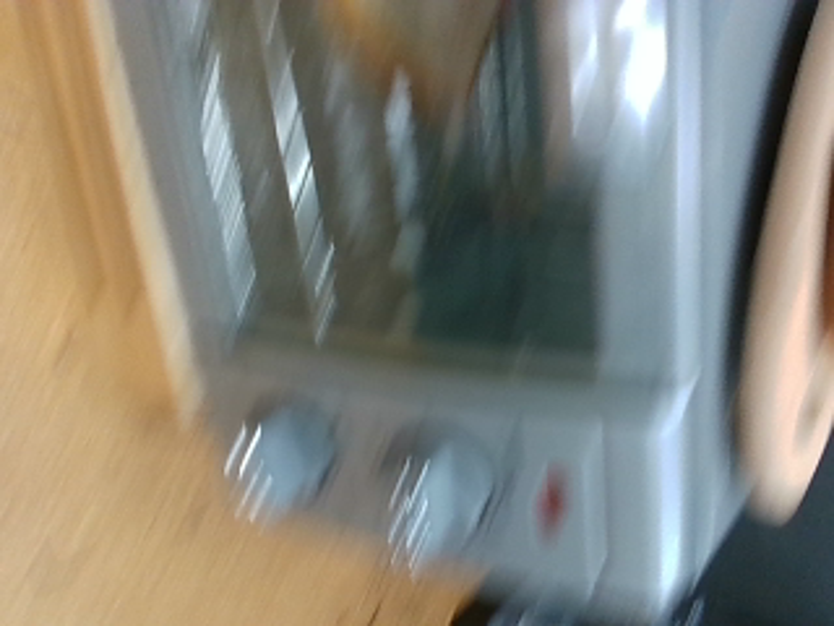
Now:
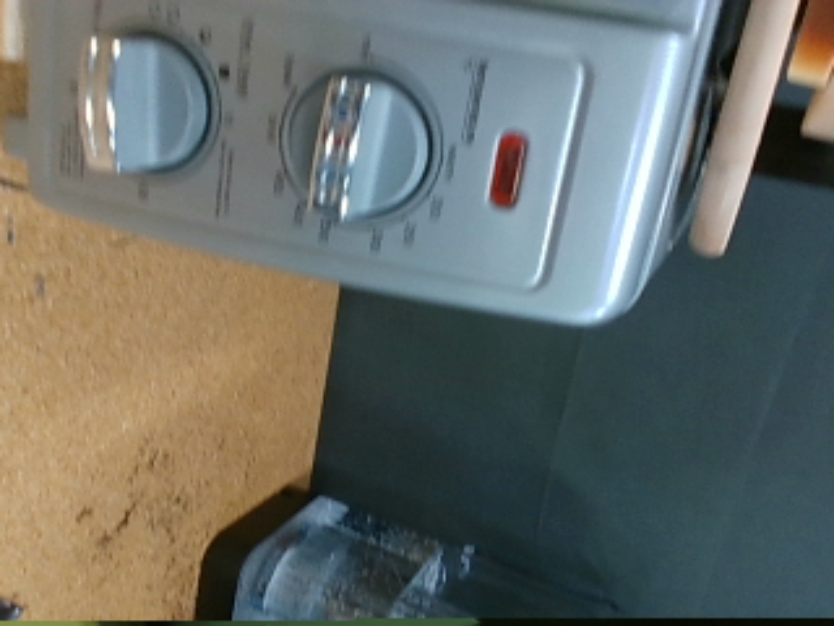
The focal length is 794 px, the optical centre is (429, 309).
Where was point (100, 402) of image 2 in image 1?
[323, 562]
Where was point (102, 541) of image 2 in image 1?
out of view
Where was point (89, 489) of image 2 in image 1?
out of view
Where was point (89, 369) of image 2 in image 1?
[310, 541]
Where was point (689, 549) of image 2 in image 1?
out of view
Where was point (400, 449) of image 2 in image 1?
hidden
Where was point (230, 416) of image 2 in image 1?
hidden
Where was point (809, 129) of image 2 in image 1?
out of view
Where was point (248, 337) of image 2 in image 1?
hidden
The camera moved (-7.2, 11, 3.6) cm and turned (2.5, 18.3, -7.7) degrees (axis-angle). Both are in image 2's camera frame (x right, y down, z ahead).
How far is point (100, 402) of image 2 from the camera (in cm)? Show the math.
Same point in image 1: (323, 562)
Lens distortion: small
With the camera's turn undone = (323, 562) rotated by (-2.5, -18.3, 7.7) degrees = (-2, 594)
Shift in y = 594 - 402 = 192 px
Pixels from centre = 594 - 309 = 285 px
Depth = (focal length × move down - pixels from centre × move ahead) / shift = (794 × 11 - 285 × 3.6) / 192 = (8734 - 1026) / 192 = 7708 / 192 = 40.1 cm
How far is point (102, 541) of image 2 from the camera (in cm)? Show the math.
Same point in image 1: out of view, so can't triangulate
Depth by eye ≈ 44.2 cm
